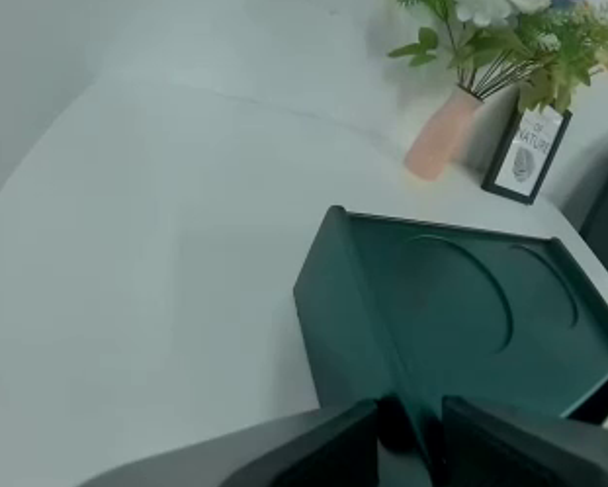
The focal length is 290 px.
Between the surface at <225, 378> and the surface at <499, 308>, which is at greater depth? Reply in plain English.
Between the surface at <499, 308> and the surface at <225, 378>, the one that lies farther from the camera is the surface at <225, 378>.
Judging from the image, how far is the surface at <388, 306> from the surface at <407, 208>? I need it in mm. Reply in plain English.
In the real scene, the surface at <388, 306> and the surface at <407, 208> are separated by 230 mm, point to point.
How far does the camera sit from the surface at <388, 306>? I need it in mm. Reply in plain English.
The surface at <388, 306> lies at roughly 123 mm from the camera.
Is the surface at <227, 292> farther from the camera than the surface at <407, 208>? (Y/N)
N
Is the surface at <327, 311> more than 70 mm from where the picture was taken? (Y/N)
Y
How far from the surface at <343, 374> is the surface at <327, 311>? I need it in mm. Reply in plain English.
Measured point to point, the surface at <327, 311> and the surface at <343, 374> are 31 mm apart.
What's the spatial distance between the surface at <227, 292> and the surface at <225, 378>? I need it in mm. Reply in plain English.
The segment joining the surface at <227, 292> and the surface at <225, 378> has a length of 57 mm.
